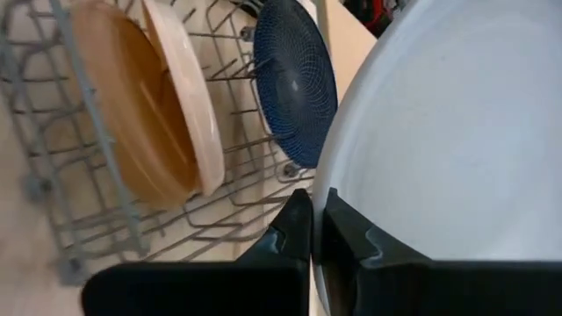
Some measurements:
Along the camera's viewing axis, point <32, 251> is 0.250 meters out.
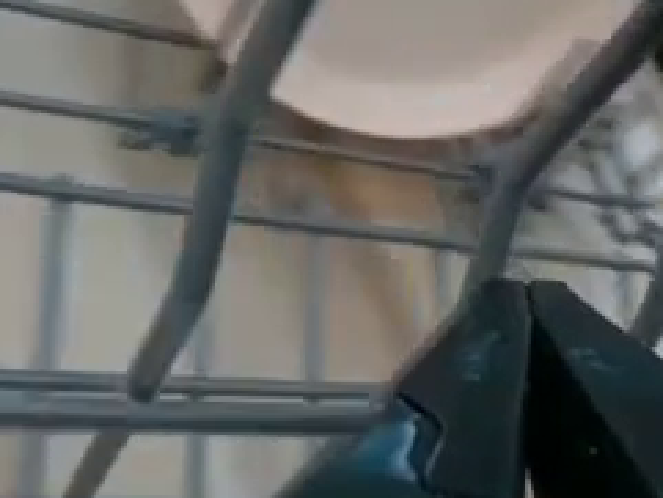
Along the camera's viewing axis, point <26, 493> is 0.219 meters out.
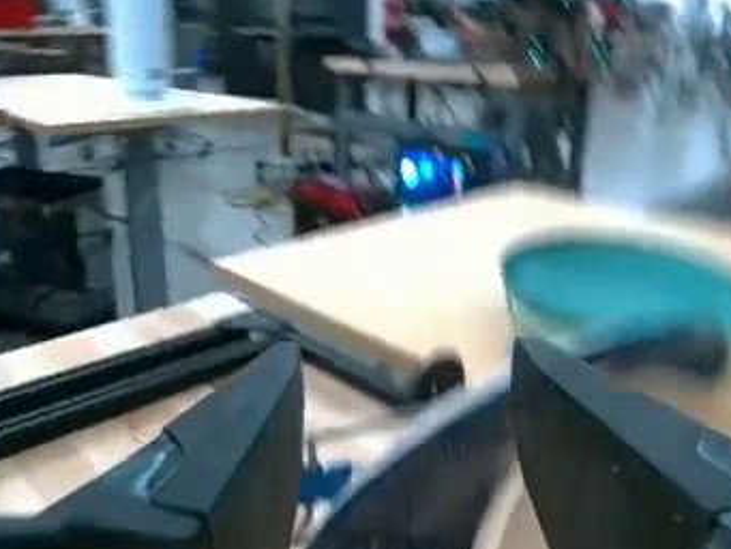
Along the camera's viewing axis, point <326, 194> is 3.160 meters out.
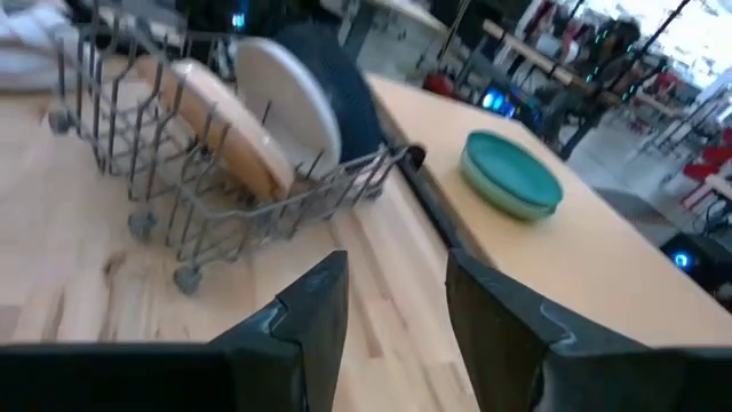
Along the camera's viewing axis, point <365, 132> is 0.468 meters out.
